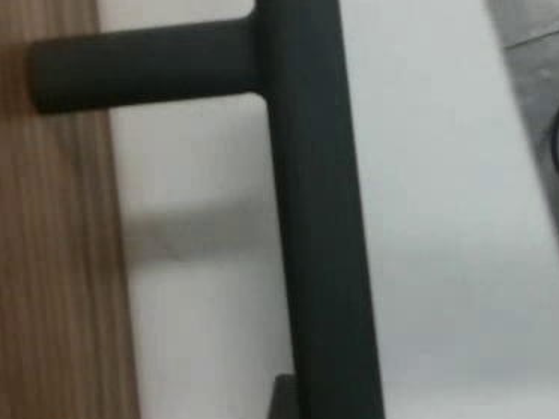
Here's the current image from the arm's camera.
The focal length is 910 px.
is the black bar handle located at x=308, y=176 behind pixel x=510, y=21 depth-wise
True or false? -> false
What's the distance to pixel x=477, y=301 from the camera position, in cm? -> 23.1 cm
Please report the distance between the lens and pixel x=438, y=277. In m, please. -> 0.232 m
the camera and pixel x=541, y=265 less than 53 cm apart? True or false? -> true
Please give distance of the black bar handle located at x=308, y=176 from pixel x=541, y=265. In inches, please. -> 4.8 in
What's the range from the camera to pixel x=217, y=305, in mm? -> 236 mm
